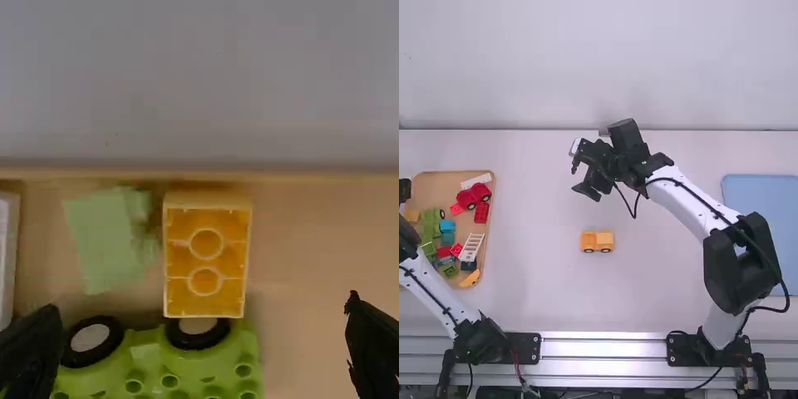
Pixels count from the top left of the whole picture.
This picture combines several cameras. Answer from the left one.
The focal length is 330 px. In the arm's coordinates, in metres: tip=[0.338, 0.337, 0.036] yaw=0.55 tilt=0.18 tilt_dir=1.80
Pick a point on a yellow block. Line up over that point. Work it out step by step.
Yellow block: at (205, 254)
Where the gripper would land: (200, 268)
Offset right in the picture ≈ 0.001 m
Offset up in the picture ≈ 0.005 m
Picture right, in the arm's axes = (cos(yaw), sin(yaw)) = (cos(0.55), sin(0.55)) = (0.853, 0.523)
Picture up, in the arm's axes = (-sin(yaw), cos(yaw)) = (-0.523, 0.853)
Move = offset right · picture right + offset up · picture up = 0.001 · (0.853, 0.523) + 0.005 · (-0.523, 0.853) = (-0.002, 0.005) m
Target = tip + move = (0.338, 0.337) + (-0.002, 0.005) = (0.336, 0.342) m
Length of the move = √((-0.002)² + 0.005²) = 0.005 m
Lined up before moving (within 0.02 m)? 0.005 < 0.02, so yes
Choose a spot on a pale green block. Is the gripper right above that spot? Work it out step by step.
Pale green block: at (106, 237)
Where the gripper would land: (200, 268)
Offset right in the picture ≈ -0.037 m
Offset up in the picture ≈ 0.011 m
Picture right, in the arm's axes = (cos(yaw), sin(yaw)) = (cos(0.55), sin(0.55)) = (0.853, 0.523)
Picture up, in the arm's axes = (-sin(yaw), cos(yaw)) = (-0.523, 0.853)
Move = offset right · picture right + offset up · picture up = -0.037 · (0.853, 0.523) + 0.011 · (-0.523, 0.853) = (-0.037, -0.010) m
Target = tip + move = (0.338, 0.337) + (-0.037, -0.010) = (0.301, 0.327) m
Length of the move = √((-0.037)² + (-0.010)²) = 0.038 m
Lined up (within 0.02 m)? 0.038 ≥ 0.02, so no
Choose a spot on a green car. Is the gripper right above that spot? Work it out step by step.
Green car: at (173, 369)
Where the gripper would land: (200, 268)
Offset right in the picture ≈ -0.013 m
Offset up in the picture ≈ -0.048 m
Picture right, in the arm's axes = (cos(yaw), sin(yaw)) = (cos(0.55), sin(0.55)) = (0.853, 0.523)
Picture up, in the arm's axes = (-sin(yaw), cos(yaw)) = (-0.523, 0.853)
Move = offset right · picture right + offset up · picture up = -0.013 · (0.853, 0.523) + (-0.048) · (-0.523, 0.853) = (0.014, -0.048) m
Target = tip + move = (0.338, 0.337) + (0.014, -0.048) = (0.352, 0.289) m
Length of the move = √(0.014² + (-0.048)²) = 0.050 m
Lined up (within 0.02 m)? 0.050 ≥ 0.02, so no
